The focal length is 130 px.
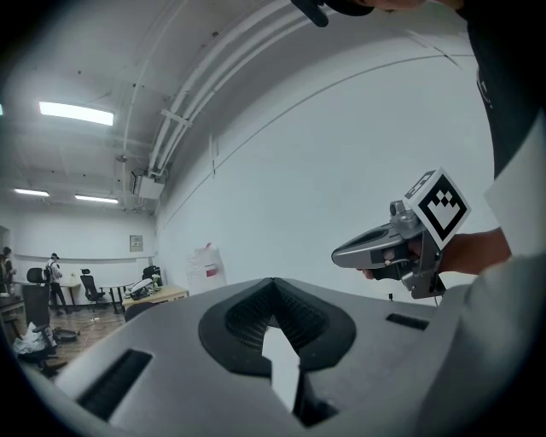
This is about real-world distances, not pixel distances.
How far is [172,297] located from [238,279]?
1.524 metres

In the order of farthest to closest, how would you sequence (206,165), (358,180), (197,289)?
(206,165)
(197,289)
(358,180)

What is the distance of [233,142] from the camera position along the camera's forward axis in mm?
1170

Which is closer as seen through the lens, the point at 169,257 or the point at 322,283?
the point at 322,283

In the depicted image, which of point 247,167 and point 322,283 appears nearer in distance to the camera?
point 322,283

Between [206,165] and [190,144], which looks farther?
[190,144]

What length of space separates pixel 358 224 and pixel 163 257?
170.75 inches

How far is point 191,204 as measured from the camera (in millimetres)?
1666

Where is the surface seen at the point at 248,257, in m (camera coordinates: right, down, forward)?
(-0.173, 0.316, 0.947)

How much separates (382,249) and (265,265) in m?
0.811

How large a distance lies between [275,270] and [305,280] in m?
0.208

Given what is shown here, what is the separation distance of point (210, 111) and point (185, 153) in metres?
0.978

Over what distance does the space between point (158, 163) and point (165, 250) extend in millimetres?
2153

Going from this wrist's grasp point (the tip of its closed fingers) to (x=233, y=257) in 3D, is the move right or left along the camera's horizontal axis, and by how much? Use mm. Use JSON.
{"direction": "left", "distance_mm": 334}

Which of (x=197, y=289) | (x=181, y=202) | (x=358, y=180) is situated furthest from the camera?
(x=181, y=202)

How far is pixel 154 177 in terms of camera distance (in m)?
2.122

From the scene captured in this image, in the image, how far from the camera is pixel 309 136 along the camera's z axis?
2.359 ft

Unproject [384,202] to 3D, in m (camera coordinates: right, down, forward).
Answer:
(0.525, -0.062, 0.483)

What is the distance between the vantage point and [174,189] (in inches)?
93.15

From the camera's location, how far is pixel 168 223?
8.254ft

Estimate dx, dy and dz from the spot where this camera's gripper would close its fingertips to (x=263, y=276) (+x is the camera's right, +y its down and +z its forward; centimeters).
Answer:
(-6.5, 37.8, 74.8)

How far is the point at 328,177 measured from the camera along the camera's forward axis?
649 millimetres

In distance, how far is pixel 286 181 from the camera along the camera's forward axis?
0.802 metres

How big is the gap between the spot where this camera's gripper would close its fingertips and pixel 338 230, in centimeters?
59.6

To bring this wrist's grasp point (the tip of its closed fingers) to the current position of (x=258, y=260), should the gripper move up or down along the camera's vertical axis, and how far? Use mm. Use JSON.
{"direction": "down", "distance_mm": 269}

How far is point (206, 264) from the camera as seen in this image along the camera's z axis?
3.440ft

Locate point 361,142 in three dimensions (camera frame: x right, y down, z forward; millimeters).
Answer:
(475, -392, 542)
